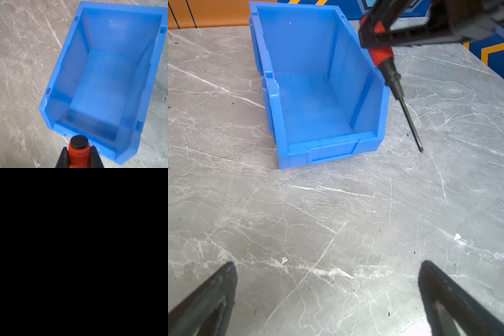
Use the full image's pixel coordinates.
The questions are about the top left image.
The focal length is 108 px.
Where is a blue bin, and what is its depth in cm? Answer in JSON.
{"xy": [125, 6], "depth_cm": 18.2}
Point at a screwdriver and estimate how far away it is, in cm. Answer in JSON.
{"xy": [79, 165], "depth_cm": 7.1}
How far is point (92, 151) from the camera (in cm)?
7.8
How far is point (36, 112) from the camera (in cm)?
31.0
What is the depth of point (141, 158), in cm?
22.5
